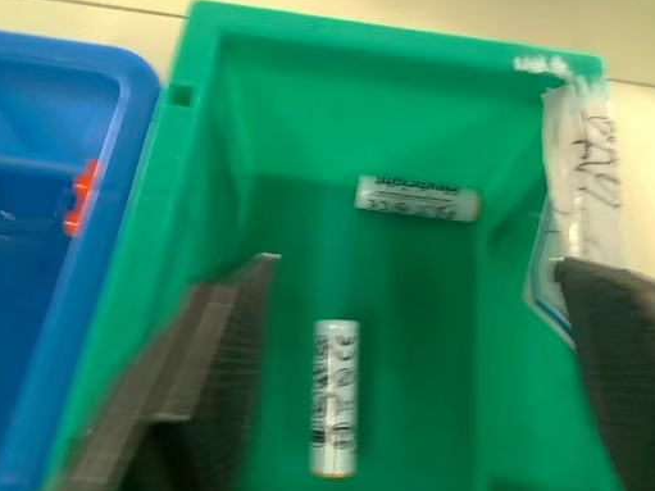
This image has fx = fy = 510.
Figure out the depth difference between the spot at (x=33, y=228) and the closer spot at (x=619, y=233)
a. 117 mm b. 66 mm c. 208 mm d. 37 mm
b
Is it the case that the spot at (x=364, y=39) lies farther from the camera than the spot at (x=141, y=216)?
a. Yes b. No
a
Out of the spot at (x=177, y=78) and the spot at (x=374, y=151), which one is the farther away?
a. the spot at (x=374, y=151) b. the spot at (x=177, y=78)
a
